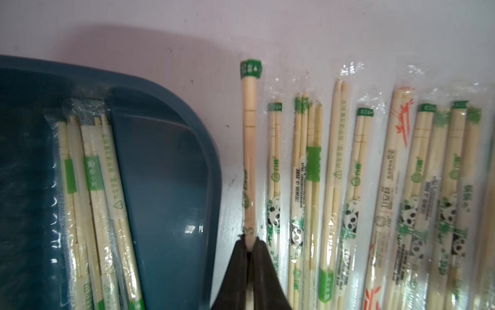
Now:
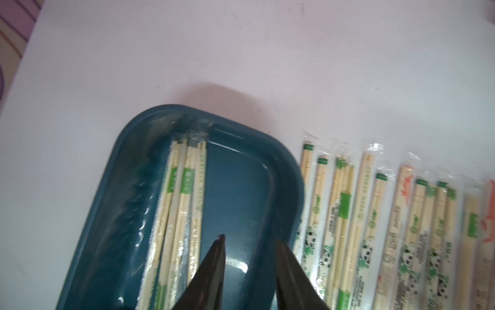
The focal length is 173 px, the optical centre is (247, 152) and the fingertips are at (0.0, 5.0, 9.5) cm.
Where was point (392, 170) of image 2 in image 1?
[381, 99]
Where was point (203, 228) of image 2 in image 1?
[132, 228]
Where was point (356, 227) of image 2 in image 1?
[333, 190]
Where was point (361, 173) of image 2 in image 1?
[334, 113]
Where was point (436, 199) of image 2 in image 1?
[450, 128]
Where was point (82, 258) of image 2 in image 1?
out of view
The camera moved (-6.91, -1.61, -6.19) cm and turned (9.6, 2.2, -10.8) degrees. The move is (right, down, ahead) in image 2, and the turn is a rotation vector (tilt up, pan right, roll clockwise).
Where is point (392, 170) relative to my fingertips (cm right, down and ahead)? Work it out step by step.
Same point in image 1: (381, 99)
Lens distortion: small
Without the rotation = (381, 99) rotated by (-9.6, -2.2, 10.8) degrees = (372, 154)
Parallax in x = 372 - 392 = -20 px
Pixels from centre = 372 - 247 = 125 px
Depth = (focal length · move right - pixels from centre · move ahead) / parallax = (173 · (-6.91) - 125 · (-6.19)) / (-20) = (-1195.43 - (-773.75)) / (-20) = -421.68 / (-20) = 21.1 cm
Right of the camera = (x - centre x) · depth / focal length = (392 - 247) · 21.1 / 173 = 17.7 cm
Down from the camera = (y - centre y) · depth / focal length = (170 - 152) · 21.1 / 173 = 2.2 cm
From the fingertips = (right, down, depth) - fingertips = (17.7, 2.2, 21.1) - (0.0, 5.0, 9.5) = (17.7, -2.8, 11.6) cm
Would closing now pinch that exact spot? no
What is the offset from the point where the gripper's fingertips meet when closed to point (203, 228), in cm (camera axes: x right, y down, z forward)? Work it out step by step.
Same point in image 1: (132, 228)
Lens distortion: small
Without the rotation = (132, 228) rotated by (-9.6, -2.2, 10.8) degrees = (95, 241)
Parallax in x = 95 - 203 = -108 px
Pixels from centre = 95 - 247 = -152 px
Depth = (focal length · move right - pixels from centre · move ahead) / parallax = (173 · (-6.91) - (-152) · (-6.19)) / (-108) = (-1195.43 - 940.88) / (-108) = -2136.31 / (-108) = 19.8 cm
Right of the camera ≈ -5.1 cm
Down from the camera ≈ 8.0 cm
From the fingertips = (right, down, depth) - fingertips = (-5.1, 8.0, 19.8) - (0.0, 5.0, 9.5) = (-5.1, 3.0, 10.3) cm
Would closing now pinch that exact spot? no
